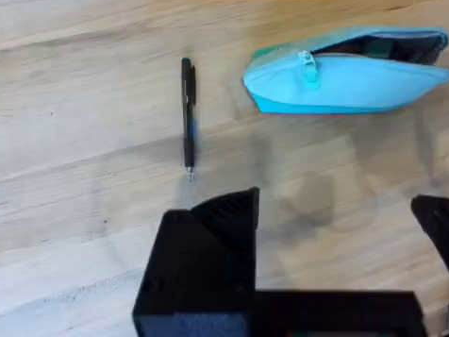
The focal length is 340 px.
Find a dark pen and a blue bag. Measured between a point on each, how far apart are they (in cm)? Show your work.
Dark pen: pixel (188, 68), depth ≈ 40.4 cm
Blue bag: pixel (359, 69), depth ≈ 36.0 cm
Gap in the image plane ≈ 18.9 cm
Depth gap = 40.4 - 36.0 = 4.4 cm
Distance = √(gap in the image plane² + depth gap²) = √(18.9² + 4.4²) = 19.4 cm
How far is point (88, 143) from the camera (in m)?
0.392
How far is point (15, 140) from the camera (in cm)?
37.8
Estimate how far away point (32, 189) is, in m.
0.382
